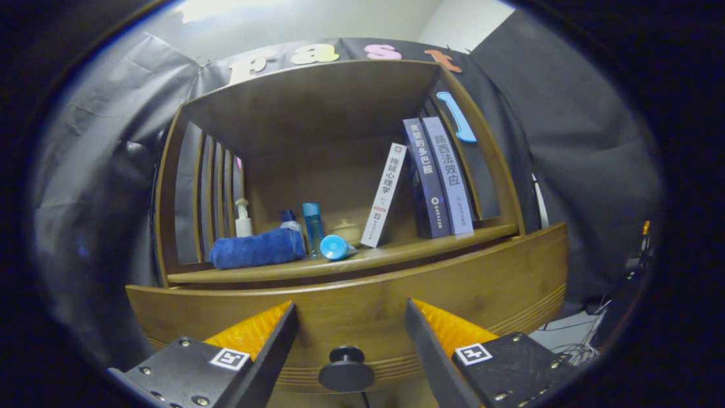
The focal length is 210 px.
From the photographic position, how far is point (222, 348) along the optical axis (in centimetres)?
5.6

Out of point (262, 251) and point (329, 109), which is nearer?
point (262, 251)

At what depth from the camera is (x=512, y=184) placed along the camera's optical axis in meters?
0.27

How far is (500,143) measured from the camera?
78.3cm

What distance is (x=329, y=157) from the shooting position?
648 mm

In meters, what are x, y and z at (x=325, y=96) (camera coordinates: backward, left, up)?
(-0.418, 0.078, 0.281)

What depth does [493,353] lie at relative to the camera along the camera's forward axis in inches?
2.13

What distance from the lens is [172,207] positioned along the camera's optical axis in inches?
9.87

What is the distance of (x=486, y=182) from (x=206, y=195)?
90.9cm

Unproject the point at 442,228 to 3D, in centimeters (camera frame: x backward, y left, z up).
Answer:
(-37.0, -14.7, -4.9)

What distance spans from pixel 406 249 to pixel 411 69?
0.41m

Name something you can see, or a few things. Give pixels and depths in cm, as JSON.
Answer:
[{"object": "countertop", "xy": [398, 251], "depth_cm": 26.1}, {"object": "rolled blue towel", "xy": [257, 248], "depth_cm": 32.7}, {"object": "small pale jar", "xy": [346, 230], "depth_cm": 50.2}]

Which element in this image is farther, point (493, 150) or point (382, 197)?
point (382, 197)

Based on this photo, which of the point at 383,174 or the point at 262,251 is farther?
the point at 383,174

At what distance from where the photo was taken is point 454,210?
34.9cm

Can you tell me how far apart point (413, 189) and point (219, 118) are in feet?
1.67

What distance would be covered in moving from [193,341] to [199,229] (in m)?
0.36

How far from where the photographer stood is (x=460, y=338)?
8.1 centimetres
